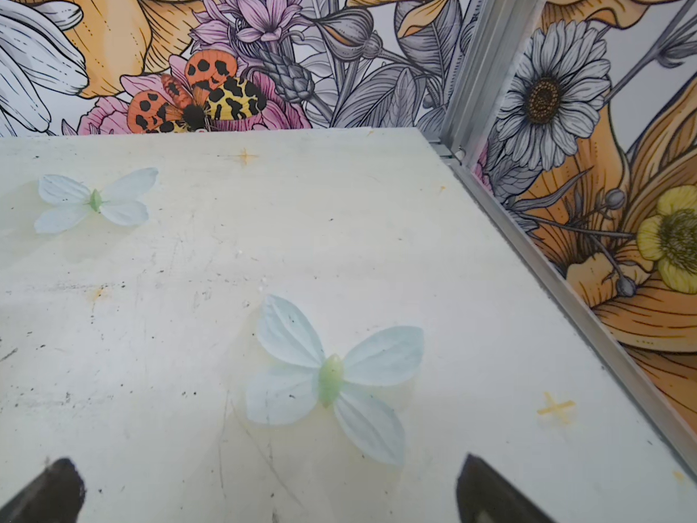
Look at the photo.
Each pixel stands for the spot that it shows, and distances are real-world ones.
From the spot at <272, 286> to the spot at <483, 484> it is 191 millimeters.
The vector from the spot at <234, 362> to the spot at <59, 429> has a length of 94 millimeters.
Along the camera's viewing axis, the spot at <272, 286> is 259 millimeters out.
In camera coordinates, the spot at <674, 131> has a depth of 303 millimeters.
